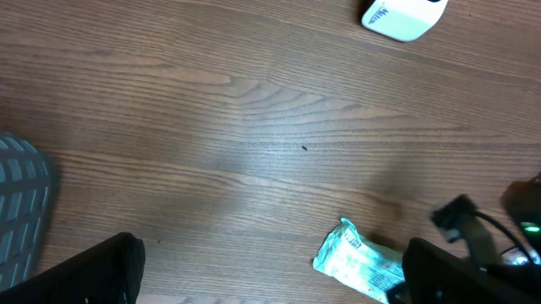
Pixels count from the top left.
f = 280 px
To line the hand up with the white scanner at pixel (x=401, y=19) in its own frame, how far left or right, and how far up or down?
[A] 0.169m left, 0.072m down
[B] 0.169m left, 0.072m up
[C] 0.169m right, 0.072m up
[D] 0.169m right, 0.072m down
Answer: [C]
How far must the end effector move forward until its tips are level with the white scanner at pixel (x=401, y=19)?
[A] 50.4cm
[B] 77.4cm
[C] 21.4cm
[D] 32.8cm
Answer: [D]
